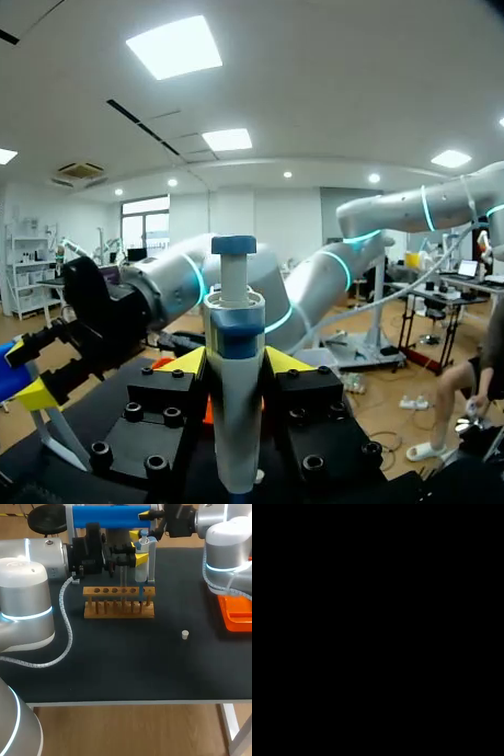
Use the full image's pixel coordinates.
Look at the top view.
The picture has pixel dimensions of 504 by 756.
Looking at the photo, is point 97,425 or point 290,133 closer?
point 97,425

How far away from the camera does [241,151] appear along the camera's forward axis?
3479 mm

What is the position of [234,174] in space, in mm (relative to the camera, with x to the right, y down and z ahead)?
(-331, -1515, 4313)

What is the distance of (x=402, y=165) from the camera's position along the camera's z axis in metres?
3.438

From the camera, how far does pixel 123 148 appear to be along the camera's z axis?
274.6 centimetres

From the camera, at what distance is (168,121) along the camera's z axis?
2302 millimetres

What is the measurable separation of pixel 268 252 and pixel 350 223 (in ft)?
1.094

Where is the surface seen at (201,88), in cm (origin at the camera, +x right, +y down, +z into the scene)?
(-44.4, -156.0, 176.5)

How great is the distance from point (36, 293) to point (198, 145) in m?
3.956

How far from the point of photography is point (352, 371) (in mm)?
1811

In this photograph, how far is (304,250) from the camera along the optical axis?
527.3cm

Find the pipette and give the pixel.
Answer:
(234, 317)

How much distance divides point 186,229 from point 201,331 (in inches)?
124.55

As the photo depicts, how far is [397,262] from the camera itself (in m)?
4.694

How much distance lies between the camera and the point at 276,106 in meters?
2.181

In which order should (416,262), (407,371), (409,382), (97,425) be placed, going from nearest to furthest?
(97,425), (409,382), (407,371), (416,262)

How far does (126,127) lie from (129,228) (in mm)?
3977

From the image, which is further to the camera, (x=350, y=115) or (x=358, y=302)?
(x=358, y=302)
